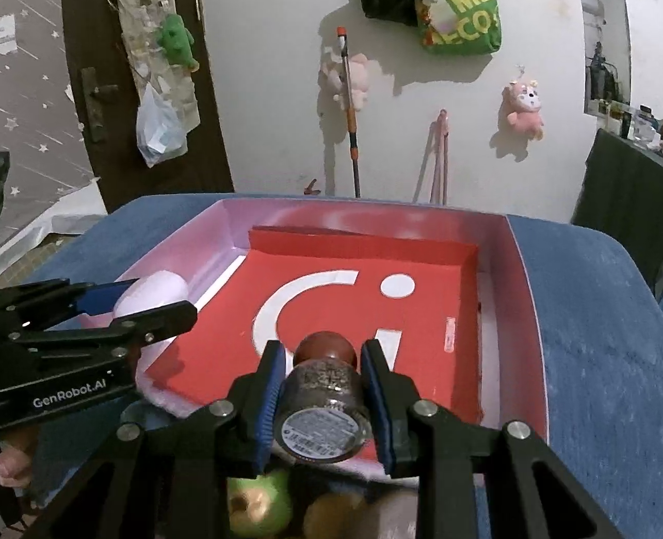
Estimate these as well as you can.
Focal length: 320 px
> The surface at x=469, y=99 closer than the surface at x=386, y=270?
a. No
b. Yes
a.
> Please give distance of the surface at x=467, y=78 from the surface at x=211, y=9.
a. 121.9 cm
b. 201.8 cm
c. 73.6 cm
a.
> Along the optical axis, what's the offset from the surface at x=114, y=256 to the surface at x=211, y=9?
a. 62.5 cm
b. 88.2 cm
a.
> What distance is the surface at x=271, y=99 from the camera at?
a. 130.7 cm
b. 68.7 cm
c. 248.6 cm
a.
> Guess how far the surface at x=79, y=382 is from the lens.
a. 8.5 cm
b. 17.0 cm
a.
> What depth does the camera see the surface at x=467, y=78 at?
a. 105.2 cm
b. 390.0 cm
c. 202.6 cm
d. 750.8 cm
a.
